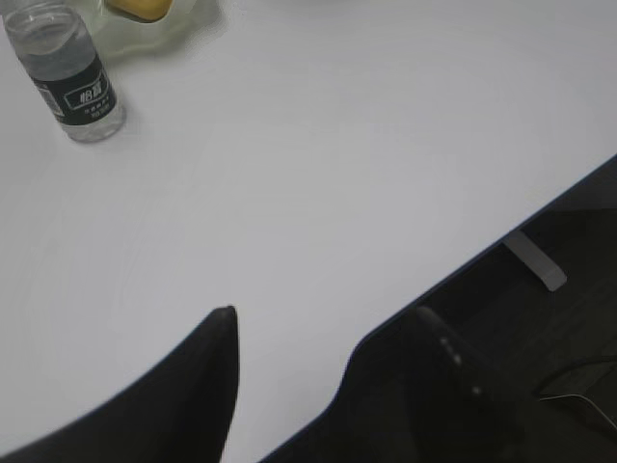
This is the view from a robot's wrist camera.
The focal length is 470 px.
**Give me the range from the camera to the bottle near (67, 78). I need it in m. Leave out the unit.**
0.396

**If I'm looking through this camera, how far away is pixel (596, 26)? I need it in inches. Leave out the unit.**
20.9

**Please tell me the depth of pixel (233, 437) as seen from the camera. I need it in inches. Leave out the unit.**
12.2

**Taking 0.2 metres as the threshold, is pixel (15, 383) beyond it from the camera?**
Yes

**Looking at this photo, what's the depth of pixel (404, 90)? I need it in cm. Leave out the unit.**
48.5

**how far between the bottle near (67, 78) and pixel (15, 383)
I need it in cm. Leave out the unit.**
23.8

